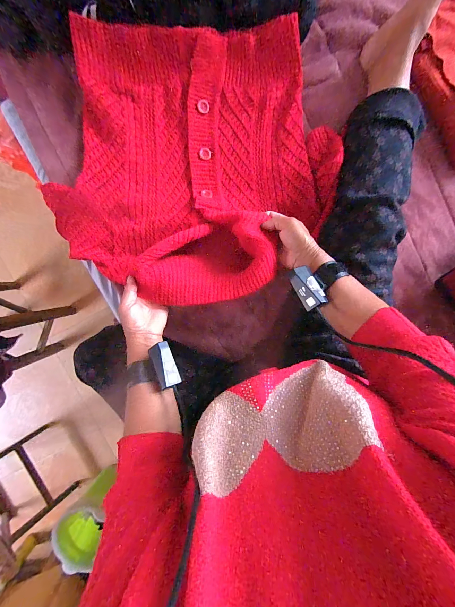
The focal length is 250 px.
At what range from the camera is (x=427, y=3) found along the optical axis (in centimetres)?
43.6

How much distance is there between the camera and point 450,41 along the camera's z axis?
49.7 cm

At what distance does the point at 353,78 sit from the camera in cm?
52.2

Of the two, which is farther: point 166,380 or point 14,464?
point 14,464

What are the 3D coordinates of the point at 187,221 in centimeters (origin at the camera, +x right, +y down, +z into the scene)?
(-7.8, -16.0, 49.5)

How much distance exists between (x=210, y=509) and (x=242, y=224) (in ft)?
1.314

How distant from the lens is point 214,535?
7.59 inches

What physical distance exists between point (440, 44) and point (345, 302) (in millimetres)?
581

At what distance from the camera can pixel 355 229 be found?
1.489 feet

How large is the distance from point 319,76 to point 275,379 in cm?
61.0

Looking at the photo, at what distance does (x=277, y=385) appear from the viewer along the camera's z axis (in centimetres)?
32.3

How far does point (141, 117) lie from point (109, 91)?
0.070 m

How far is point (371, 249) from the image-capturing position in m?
0.434

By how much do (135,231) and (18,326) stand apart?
2.349 ft

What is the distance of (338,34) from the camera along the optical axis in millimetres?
513

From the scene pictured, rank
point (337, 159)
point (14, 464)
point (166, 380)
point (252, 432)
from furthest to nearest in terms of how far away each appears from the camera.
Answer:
point (14, 464)
point (337, 159)
point (166, 380)
point (252, 432)

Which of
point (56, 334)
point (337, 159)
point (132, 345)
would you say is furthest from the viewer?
point (56, 334)

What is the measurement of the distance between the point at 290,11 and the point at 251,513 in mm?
779

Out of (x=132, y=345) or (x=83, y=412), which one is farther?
(x=83, y=412)

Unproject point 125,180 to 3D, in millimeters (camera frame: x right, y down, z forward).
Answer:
(-210, -253, 518)

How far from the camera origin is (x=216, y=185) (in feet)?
1.743

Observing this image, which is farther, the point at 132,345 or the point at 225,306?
the point at 225,306

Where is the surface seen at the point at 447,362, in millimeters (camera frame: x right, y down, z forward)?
(232, 62, 265)
